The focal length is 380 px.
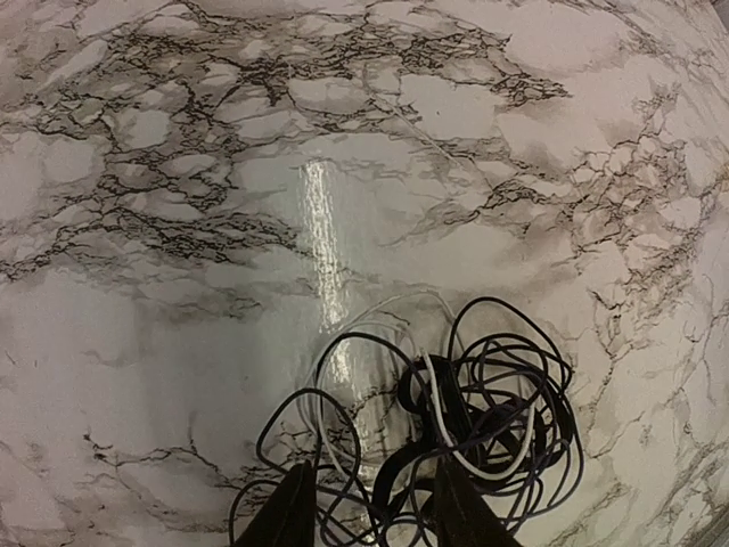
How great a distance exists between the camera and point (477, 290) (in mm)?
181

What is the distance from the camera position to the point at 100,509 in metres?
0.127

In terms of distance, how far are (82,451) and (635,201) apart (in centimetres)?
35.2

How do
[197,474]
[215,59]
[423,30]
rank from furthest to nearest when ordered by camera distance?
[423,30] > [215,59] > [197,474]

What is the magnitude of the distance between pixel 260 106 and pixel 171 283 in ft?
0.302

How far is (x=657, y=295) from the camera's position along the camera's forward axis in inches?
8.45

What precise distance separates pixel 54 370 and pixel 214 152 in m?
0.127

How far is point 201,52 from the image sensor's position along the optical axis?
0.535ft

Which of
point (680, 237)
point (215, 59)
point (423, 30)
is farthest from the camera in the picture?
point (680, 237)

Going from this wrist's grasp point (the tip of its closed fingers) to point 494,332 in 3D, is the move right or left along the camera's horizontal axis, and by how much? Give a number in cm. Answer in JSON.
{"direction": "right", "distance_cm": 5.9}

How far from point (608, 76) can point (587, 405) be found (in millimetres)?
243

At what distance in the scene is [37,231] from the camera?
13.5 centimetres

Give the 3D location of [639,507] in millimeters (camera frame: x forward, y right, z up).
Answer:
(195, 190, -161)

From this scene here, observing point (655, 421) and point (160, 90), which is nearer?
point (160, 90)

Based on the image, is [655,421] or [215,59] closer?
[215,59]

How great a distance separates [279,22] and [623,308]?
10.35 inches

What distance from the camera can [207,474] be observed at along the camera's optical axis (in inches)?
5.63

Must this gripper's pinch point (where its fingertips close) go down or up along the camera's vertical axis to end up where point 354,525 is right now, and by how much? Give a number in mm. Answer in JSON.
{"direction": "down", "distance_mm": 60}

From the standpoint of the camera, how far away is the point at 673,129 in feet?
0.815

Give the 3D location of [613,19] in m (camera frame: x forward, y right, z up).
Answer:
(0.252, 0.226, 0.244)

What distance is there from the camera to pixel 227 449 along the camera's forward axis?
14.6cm

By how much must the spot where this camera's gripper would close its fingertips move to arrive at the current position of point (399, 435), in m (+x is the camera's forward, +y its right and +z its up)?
(0.071, 0.012, -0.016)

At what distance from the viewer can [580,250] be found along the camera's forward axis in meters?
0.200

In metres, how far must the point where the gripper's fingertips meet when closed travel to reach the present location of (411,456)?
0.056

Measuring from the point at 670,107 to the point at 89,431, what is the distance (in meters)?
0.475

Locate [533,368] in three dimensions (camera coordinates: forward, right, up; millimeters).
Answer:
(178, 81, -43)

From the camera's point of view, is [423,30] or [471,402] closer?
[471,402]
